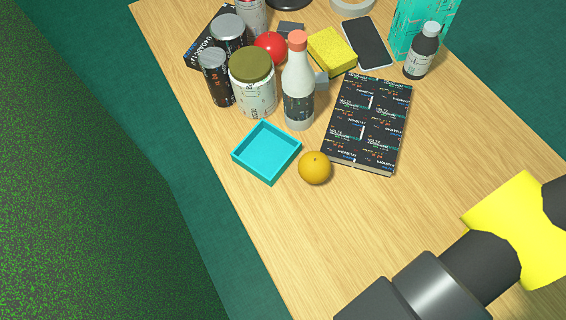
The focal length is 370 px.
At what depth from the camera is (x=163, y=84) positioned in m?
2.01

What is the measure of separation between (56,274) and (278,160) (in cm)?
41.2

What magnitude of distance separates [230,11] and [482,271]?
0.78 m

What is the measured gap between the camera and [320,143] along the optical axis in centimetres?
73.8

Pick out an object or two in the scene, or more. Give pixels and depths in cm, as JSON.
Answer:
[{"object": "tray", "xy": [266, 152], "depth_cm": 73.2}, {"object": "can", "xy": [217, 76], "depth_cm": 69.2}, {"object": "bottle", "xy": [298, 84], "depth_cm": 62.1}]

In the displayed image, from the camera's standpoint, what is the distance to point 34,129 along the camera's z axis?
574 millimetres

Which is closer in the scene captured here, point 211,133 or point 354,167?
point 354,167

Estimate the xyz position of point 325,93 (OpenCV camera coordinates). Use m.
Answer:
(0.091, -0.143, 0.792)

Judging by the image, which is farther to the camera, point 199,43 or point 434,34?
point 199,43

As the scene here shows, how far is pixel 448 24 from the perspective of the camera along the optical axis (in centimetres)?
74.4

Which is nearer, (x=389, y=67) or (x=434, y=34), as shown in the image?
(x=434, y=34)

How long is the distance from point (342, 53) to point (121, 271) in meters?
0.60

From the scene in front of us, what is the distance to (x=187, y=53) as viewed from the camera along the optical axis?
817mm

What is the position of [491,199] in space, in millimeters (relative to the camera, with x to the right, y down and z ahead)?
(165, 31, 291)

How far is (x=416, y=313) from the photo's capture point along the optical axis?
28.6 cm

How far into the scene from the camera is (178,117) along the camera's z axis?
1903mm

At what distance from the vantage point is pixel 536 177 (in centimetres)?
68.4

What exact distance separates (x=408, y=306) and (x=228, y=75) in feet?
1.79
